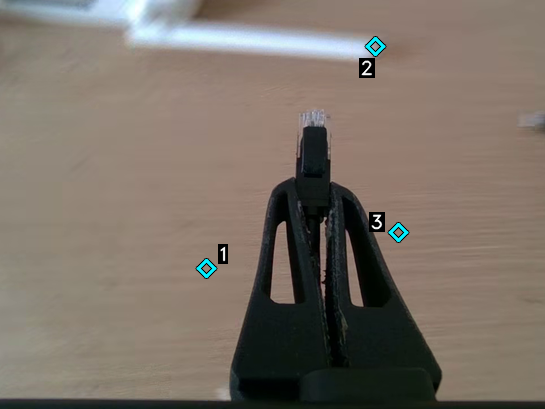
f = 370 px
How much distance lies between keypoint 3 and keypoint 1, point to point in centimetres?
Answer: 13.1
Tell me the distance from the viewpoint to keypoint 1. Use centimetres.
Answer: 23.7
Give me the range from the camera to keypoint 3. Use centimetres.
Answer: 25.1
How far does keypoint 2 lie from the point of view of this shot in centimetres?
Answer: 28.0
